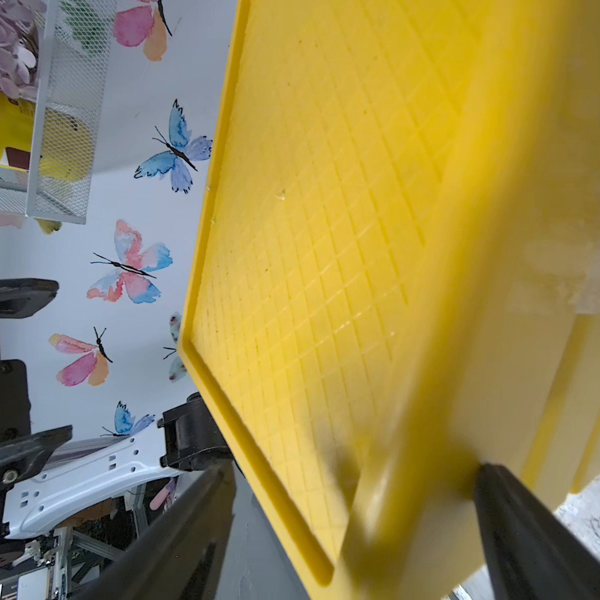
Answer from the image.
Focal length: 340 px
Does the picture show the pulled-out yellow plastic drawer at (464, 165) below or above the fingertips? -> above
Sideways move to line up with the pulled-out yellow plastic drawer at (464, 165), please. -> right 2.3cm
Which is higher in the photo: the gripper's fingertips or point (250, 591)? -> the gripper's fingertips
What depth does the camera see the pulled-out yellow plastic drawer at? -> approx. 6.6cm
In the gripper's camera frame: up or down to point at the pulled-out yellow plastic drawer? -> up
